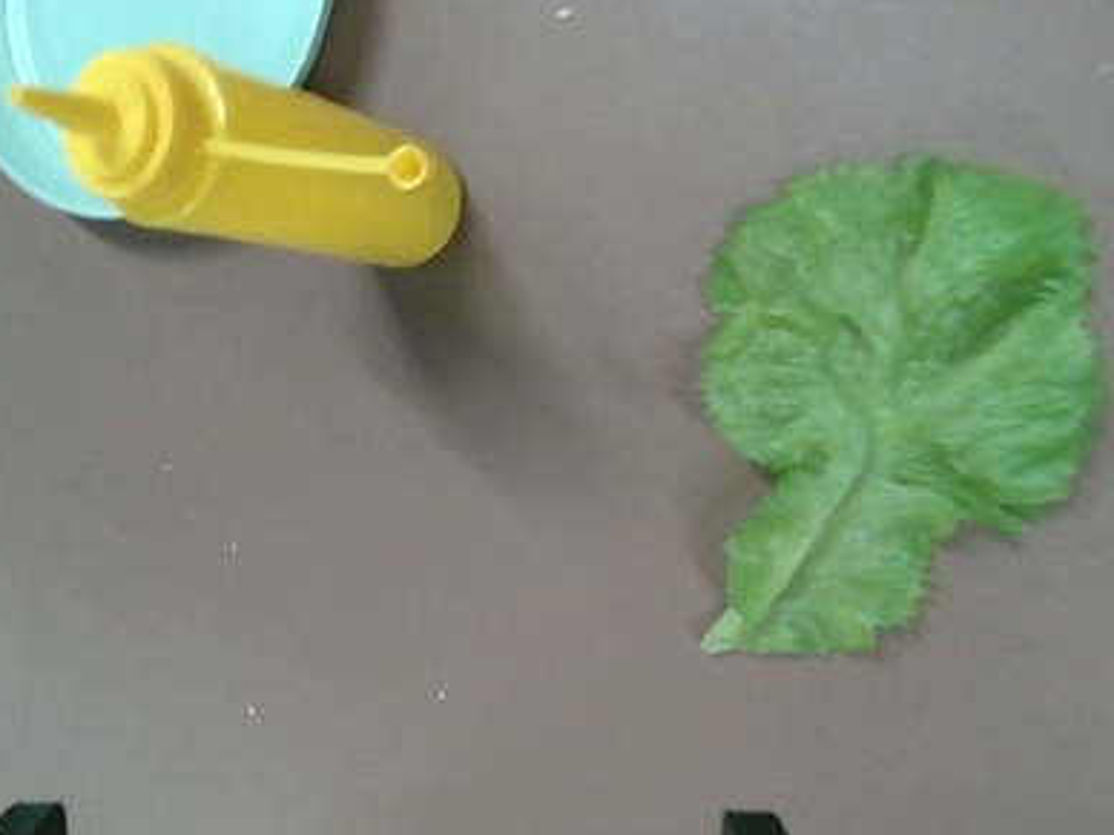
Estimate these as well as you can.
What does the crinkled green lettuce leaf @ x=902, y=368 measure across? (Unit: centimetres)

To fit around the crinkled green lettuce leaf @ x=902, y=368, the fingers should spread 10.9 cm.

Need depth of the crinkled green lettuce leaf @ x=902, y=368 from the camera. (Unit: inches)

Relative to the camera, the crinkled green lettuce leaf @ x=902, y=368 sits at a depth of 13.0 in.

